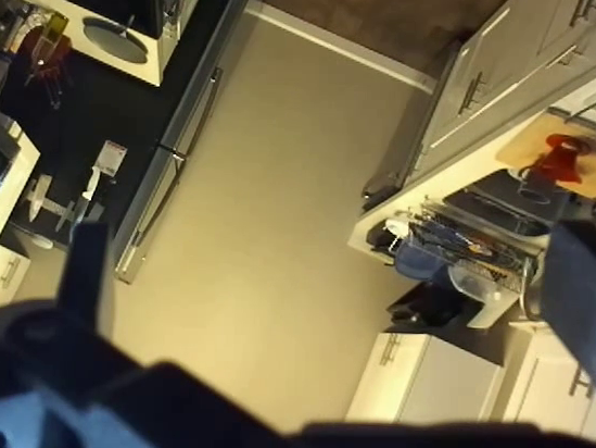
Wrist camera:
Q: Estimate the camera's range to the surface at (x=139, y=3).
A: I'd say 246.6 cm.
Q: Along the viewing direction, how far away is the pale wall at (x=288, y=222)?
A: Roughly 448.5 cm from the viewpoint.
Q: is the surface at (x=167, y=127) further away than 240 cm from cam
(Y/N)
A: Y
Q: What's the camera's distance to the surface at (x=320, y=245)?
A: Roughly 451.8 cm.
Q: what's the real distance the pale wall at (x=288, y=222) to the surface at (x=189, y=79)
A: Best guess: 118.9 cm.
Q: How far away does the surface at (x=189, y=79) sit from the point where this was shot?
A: Roughly 358.8 cm.
